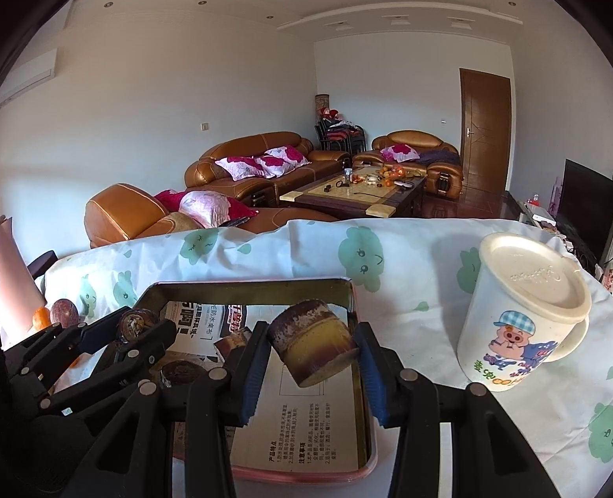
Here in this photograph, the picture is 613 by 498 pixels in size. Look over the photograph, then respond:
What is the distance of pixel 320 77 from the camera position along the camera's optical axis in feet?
12.230

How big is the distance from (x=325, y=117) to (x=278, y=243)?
13.574 ft

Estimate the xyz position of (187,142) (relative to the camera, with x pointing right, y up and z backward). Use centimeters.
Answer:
(-132.1, 121.5, -227.9)

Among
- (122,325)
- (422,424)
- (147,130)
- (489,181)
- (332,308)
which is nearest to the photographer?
(422,424)

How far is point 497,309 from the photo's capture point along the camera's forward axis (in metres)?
0.105

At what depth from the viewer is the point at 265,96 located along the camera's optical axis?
9.801 ft

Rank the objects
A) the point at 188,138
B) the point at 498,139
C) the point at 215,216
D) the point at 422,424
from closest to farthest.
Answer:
the point at 422,424 → the point at 215,216 → the point at 188,138 → the point at 498,139

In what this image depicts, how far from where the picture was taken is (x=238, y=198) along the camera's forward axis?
6.239 feet

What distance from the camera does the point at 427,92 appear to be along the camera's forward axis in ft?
9.751

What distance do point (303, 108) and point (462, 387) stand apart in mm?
4408

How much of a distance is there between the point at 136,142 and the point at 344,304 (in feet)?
8.447

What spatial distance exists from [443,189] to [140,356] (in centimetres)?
329.3

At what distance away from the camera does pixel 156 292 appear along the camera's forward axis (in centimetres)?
20.9

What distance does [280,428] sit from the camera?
0.413 feet

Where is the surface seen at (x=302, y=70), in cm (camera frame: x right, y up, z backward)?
(-7.9, 320.8, -343.6)

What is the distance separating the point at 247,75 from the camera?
263.2 cm

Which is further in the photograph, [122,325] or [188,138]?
[188,138]

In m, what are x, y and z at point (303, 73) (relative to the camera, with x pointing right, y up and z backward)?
(-0.065, 3.137, -3.476)

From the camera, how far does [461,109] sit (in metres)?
2.811

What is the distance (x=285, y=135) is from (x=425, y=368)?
3548 mm

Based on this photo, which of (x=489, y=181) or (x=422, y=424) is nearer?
(x=422, y=424)

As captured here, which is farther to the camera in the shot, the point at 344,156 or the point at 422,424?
the point at 344,156

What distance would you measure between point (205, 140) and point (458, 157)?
131.68 inches
